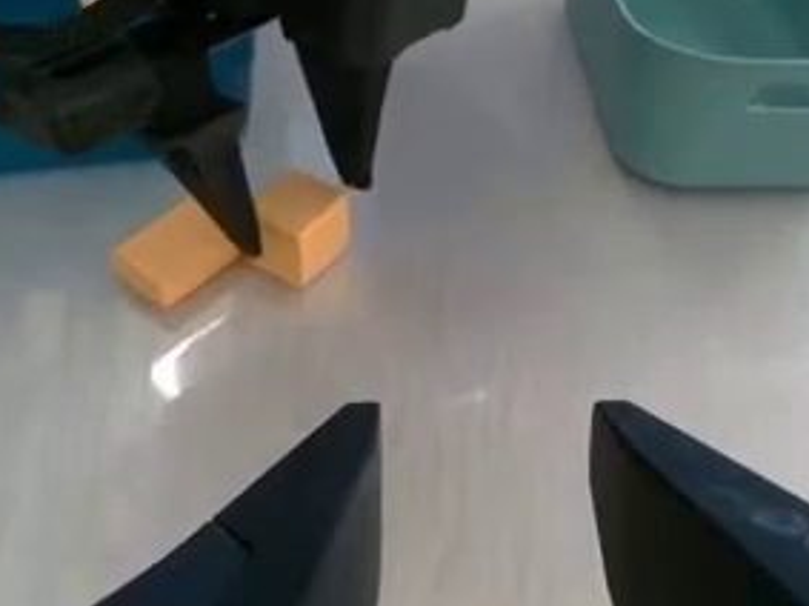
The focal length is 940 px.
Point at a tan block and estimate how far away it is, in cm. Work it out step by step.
Pixel: (301, 204)
Opposite edges: (301, 284), (306, 176)
Apparent size = √((306 - 301)² + (284 - 176)²) = 108 px
True size ≈ 4.3 cm
Depth = focal length · true size / apparent size = 940 · 4.3 / 108 = 37.4 cm
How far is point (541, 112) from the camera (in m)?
0.452
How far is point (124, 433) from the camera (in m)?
0.320
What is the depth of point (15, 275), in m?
0.365
